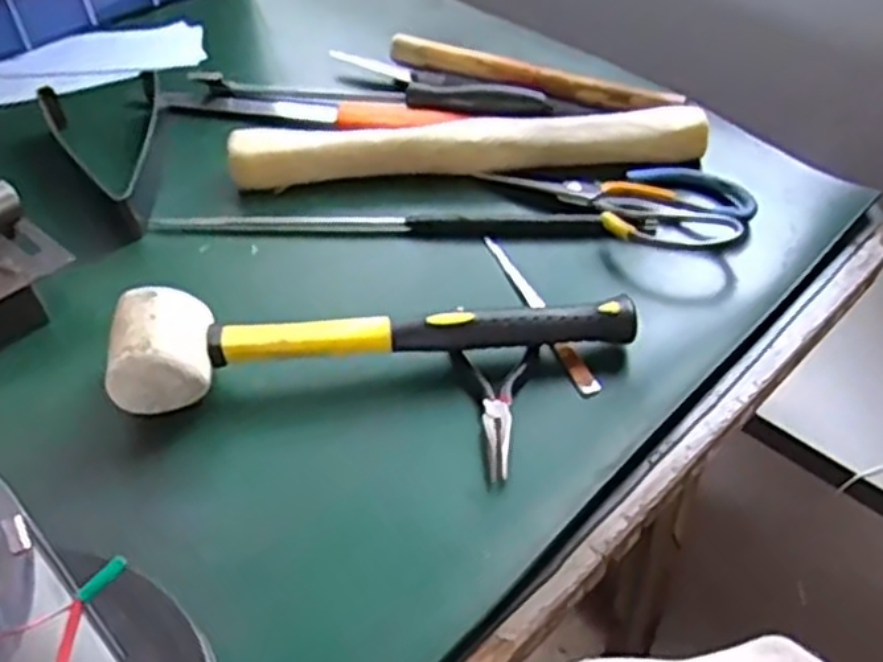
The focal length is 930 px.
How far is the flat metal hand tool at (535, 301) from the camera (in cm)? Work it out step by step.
Opposite edges: (488, 238), (593, 395)
Real size across the line of sight ~ 11.6 cm
Size in the image = sqrt((593 - 488)**2 + (395 - 238)**2) = 189 px
Distance = focal length * real size / size in the image = 930 * 11.6 / 189 = 57.1 cm
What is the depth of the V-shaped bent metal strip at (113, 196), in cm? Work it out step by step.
Opposite edges: (142, 73), (141, 233)
Real size across the line of sight ~ 10.6 cm
Size in the image = sqrt((142 - 141)**2 + (233 - 73)**2) = 160 px
Distance = focal length * real size / size in the image = 930 * 10.6 / 160 = 61.6 cm
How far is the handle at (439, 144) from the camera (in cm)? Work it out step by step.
Opposite edges: (226, 159), (711, 135)
Real size across the line of sight ~ 33.6 cm
Size in the image = sqrt((711 - 226)**2 + (159 - 135)**2) = 486 px
Distance = focal length * real size / size in the image = 930 * 33.6 / 486 = 64.3 cm
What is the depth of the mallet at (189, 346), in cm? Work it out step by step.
Opposite edges: (106, 346), (630, 343)
Real size across the line of sight ~ 29.4 cm
Size in the image = sqrt((630 - 106)**2 + (346 - 343)**2) = 524 px
Distance = focal length * real size / size in the image = 930 * 29.4 / 524 = 52.2 cm
